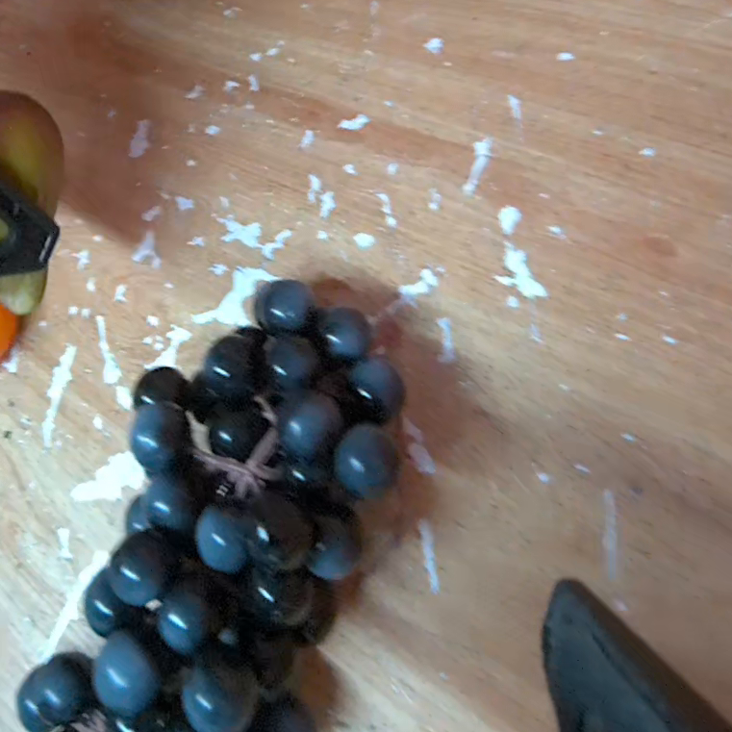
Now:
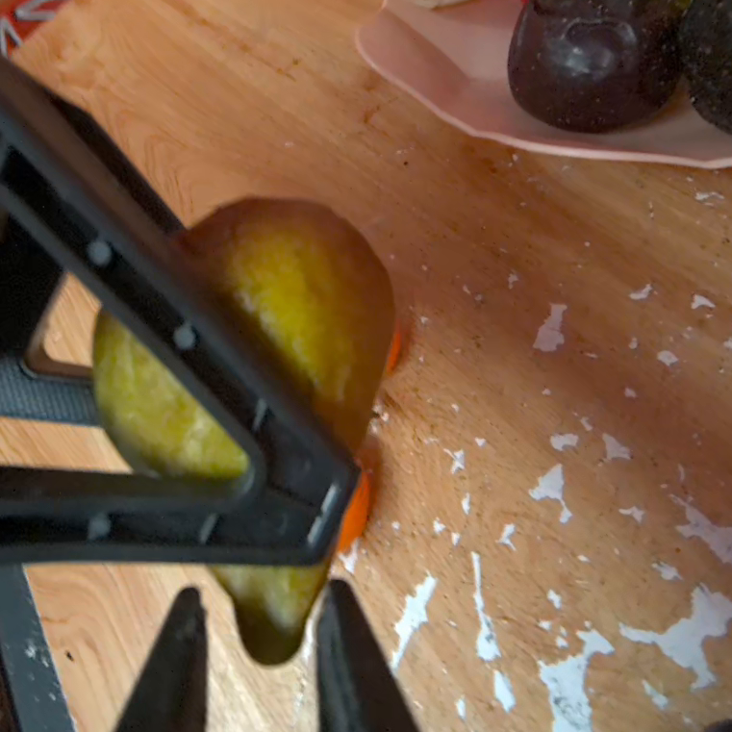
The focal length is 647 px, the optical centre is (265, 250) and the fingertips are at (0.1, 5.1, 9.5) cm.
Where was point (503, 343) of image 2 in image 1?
[108, 163]
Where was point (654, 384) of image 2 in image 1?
[205, 151]
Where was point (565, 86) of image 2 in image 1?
out of view
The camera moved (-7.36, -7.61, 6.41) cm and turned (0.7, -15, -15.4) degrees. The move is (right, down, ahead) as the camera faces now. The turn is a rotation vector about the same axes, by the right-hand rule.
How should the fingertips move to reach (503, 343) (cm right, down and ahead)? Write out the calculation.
Same point in image 1: (108, 163)
Lens distortion: small
Corrected for the turn = (108, 163) rotated by (-0.7, 15, 15.4) degrees = (305, 158)
Parallax in x = 305 - 503 = -198 px
Pixels from centre = 305 - 265 = 40 px
Depth = (focal length * move right - pixels from centre * move ahead) / parallax = (647 * (-7.36) - 40 * 6.41) / (-198) = (-4761.92 - 256.4) / (-198) = -5018.32 / (-198) = 25.3 cm
Right of the camera: about 9.4 cm
Down from the camera: about 3.4 cm
Offset = (right, down, depth) - fingertips = (9.4, 3.4, 25.3) - (0.1, 5.1, 9.5) = (9.3, -1.7, 15.8) cm
Would closing now pinch that exact spot? no
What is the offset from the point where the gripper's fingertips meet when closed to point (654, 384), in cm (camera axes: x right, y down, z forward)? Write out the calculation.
Same point in image 1: (205, 151)
Lens distortion: small
Corrected for the turn = (205, 151) rotated by (-0.7, 15, 15.4) degrees = (402, 168)
Parallax in x = 402 - 654 = -252 px
Pixels from centre = 402 - 265 = 137 px
Depth = (focal length * move right - pixels from centre * move ahead) / parallax = (647 * (-7.36) - 137 * 6.41) / (-252) = (-4761.92 - 878.17) / (-252) = -5640.09 / (-252) = 22.4 cm
Right of the camera: about 13.5 cm
Down from the camera: about 4.3 cm
Offset = (right, down, depth) - fingertips = (13.5, 4.3, 22.4) - (0.1, 5.1, 9.5) = (13.4, -0.8, 12.9) cm
Would closing now pinch that exact spot? no
